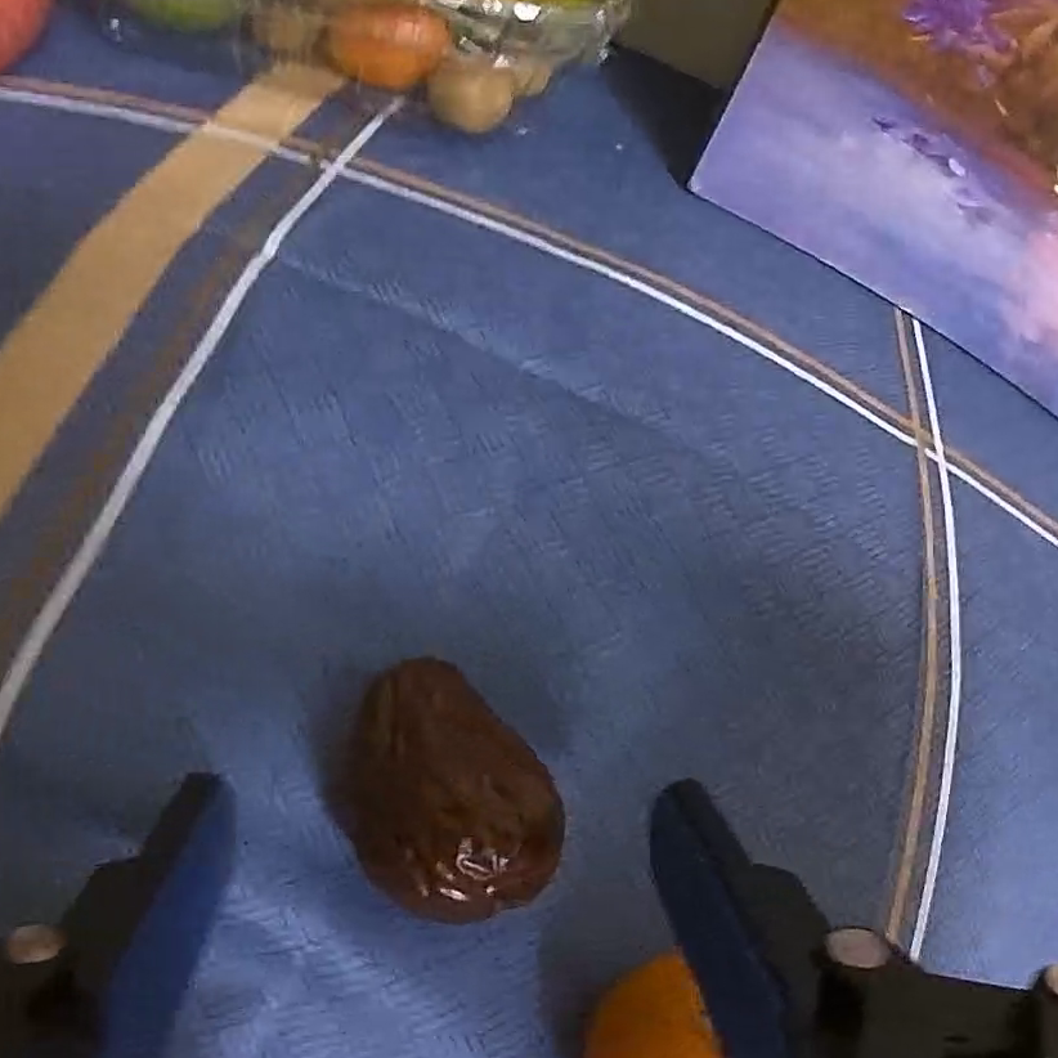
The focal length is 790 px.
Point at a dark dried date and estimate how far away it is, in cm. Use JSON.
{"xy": [453, 805], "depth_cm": 11.8}
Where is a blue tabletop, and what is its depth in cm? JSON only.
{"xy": [551, 443], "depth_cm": 17.6}
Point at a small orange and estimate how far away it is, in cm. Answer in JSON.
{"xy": [648, 1054], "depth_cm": 10.9}
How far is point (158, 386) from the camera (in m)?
0.16
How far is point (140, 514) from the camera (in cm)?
14.8
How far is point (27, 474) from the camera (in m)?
0.14
